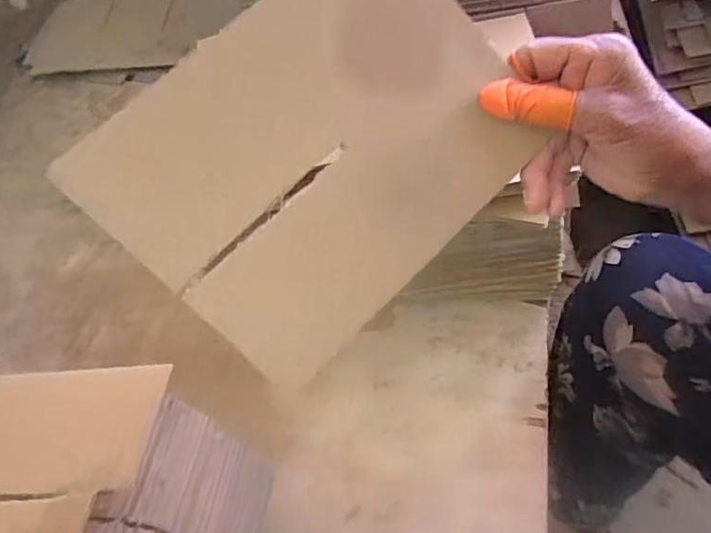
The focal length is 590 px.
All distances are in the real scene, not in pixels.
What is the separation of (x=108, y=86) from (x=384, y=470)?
25.61 inches

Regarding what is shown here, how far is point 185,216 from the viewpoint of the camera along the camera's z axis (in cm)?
29.4

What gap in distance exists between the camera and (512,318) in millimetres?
544

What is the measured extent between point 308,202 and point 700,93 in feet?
1.67

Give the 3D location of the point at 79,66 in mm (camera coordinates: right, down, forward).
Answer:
(-375, -283, 879)

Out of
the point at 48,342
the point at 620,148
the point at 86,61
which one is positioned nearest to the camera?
the point at 620,148

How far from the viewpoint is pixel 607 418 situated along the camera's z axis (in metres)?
0.49

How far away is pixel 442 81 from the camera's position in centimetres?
30.1

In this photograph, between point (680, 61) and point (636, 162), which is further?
point (680, 61)

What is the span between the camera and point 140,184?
288mm

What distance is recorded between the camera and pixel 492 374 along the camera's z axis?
0.53 meters

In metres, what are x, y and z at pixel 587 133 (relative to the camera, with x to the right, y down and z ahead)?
(0.120, -0.068, 0.283)

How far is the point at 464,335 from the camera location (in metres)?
0.55

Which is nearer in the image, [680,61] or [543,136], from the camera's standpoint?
[543,136]

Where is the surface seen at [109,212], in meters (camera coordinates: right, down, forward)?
(-0.105, -0.026, 0.286)

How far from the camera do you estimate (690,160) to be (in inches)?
10.73

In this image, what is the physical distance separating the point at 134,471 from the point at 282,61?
0.25 metres

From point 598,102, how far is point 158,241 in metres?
0.22

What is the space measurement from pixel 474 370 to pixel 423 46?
32.3 cm

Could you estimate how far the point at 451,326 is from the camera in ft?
1.83

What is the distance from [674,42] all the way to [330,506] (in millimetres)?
563

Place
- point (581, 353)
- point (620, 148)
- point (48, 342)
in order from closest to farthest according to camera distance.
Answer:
point (620, 148), point (581, 353), point (48, 342)

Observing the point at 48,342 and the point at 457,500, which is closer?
the point at 457,500
